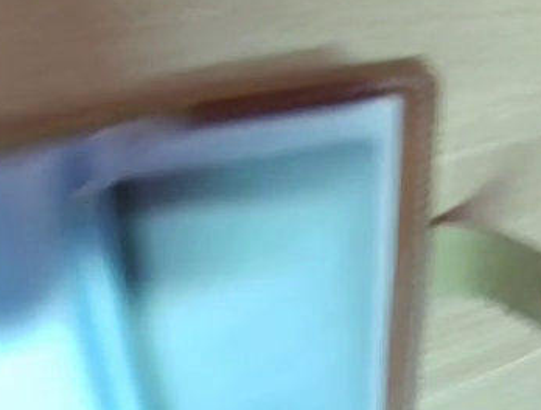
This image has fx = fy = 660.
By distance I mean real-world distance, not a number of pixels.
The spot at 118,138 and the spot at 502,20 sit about 9.5 cm from each other.
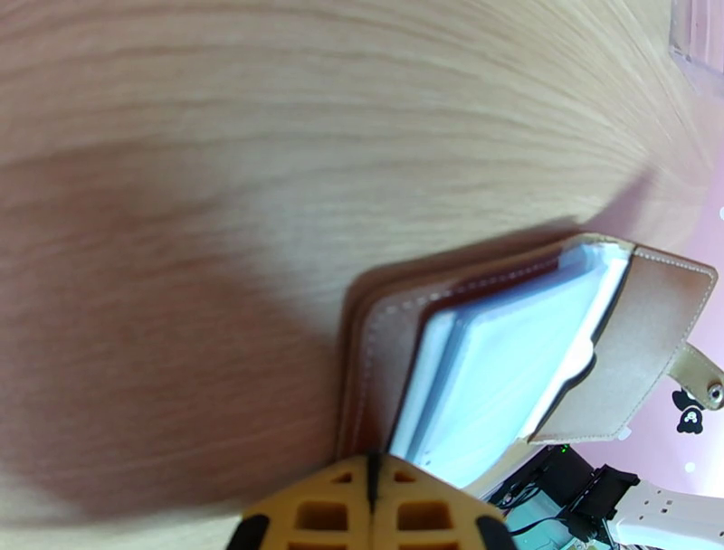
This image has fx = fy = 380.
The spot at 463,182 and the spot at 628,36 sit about 7.5 cm from each other.
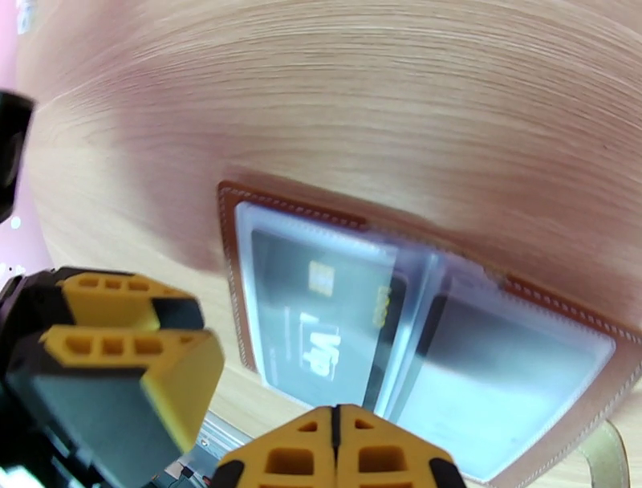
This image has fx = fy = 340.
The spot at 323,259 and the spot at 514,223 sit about 5.8 cm from each other.
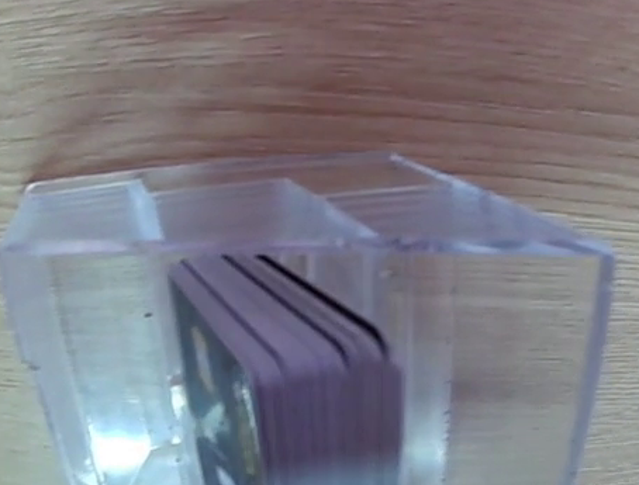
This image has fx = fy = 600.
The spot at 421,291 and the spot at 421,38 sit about 6.1 cm from each other.
